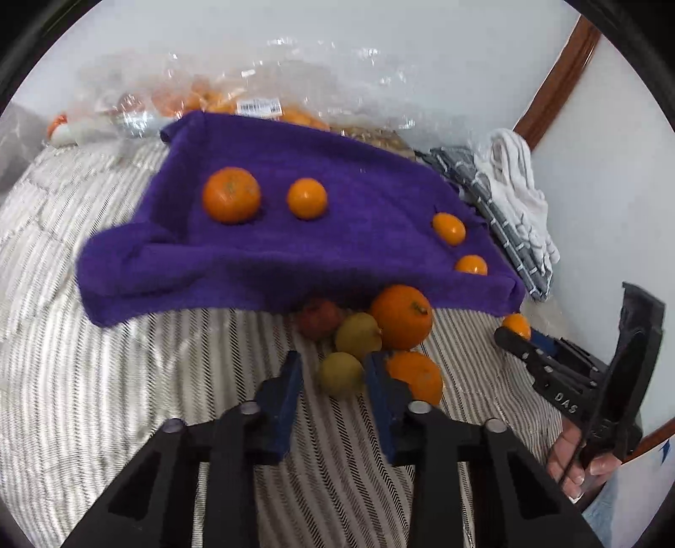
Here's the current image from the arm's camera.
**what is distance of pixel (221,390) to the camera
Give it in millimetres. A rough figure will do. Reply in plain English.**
112 millimeters or so.

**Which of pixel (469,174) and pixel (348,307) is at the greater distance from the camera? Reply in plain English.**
Pixel (469,174) is further.

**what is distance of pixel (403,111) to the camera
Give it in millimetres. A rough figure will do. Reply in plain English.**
315 millimeters from the camera.

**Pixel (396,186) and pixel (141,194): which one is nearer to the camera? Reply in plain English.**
Pretty sure it's pixel (141,194).

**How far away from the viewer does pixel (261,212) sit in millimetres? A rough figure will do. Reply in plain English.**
Around 185 millimeters.

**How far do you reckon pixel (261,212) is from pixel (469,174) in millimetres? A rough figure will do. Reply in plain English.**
~360 millimeters

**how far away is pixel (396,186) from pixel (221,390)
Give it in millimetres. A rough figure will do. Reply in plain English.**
They're about 295 millimeters apart.

